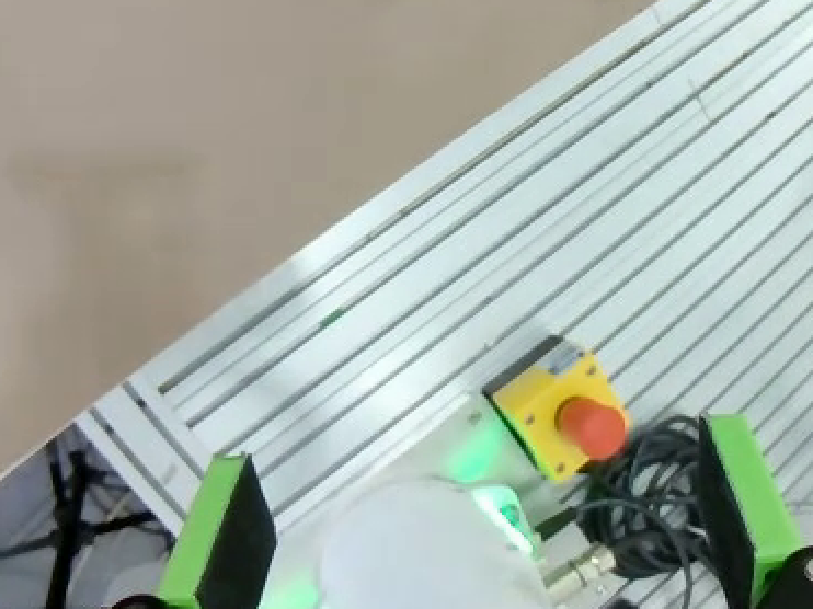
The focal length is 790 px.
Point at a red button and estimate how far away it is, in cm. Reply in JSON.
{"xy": [590, 423], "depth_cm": 52.0}
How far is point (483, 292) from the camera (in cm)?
58.5
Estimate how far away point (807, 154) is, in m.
0.70
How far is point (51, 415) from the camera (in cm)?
34.9
